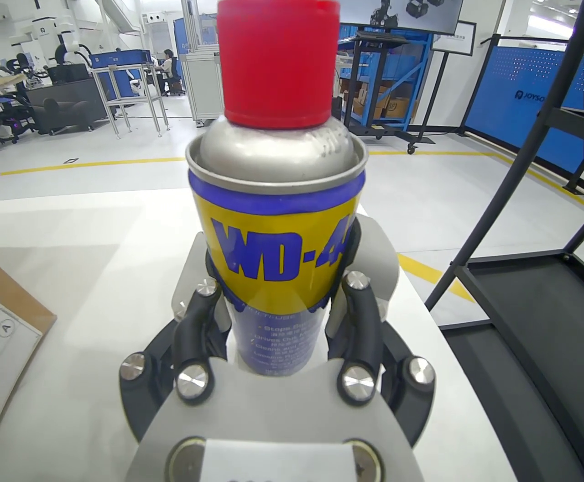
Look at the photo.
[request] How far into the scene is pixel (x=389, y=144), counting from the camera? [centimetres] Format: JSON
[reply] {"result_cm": 234.1}
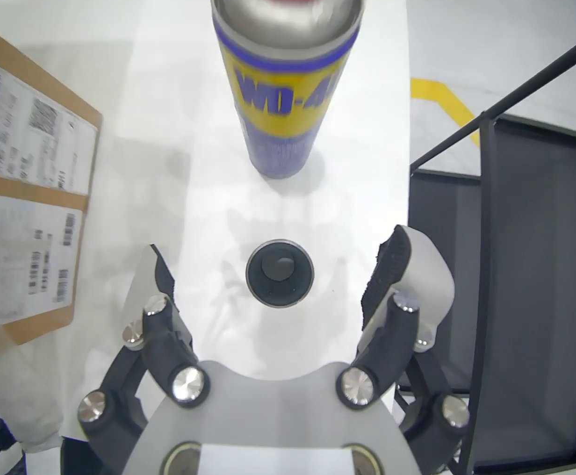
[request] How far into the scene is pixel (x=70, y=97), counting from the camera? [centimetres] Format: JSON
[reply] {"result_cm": 18.3}
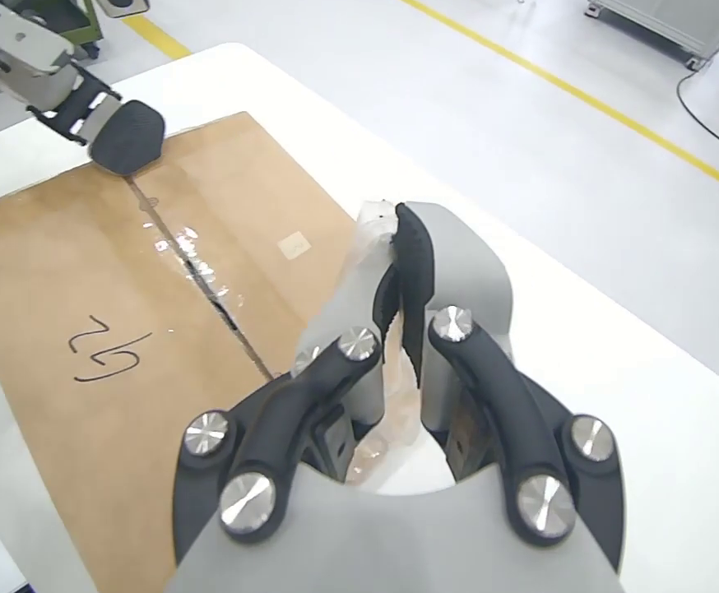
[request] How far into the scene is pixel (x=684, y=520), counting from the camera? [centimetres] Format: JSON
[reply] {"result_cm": 37.3}
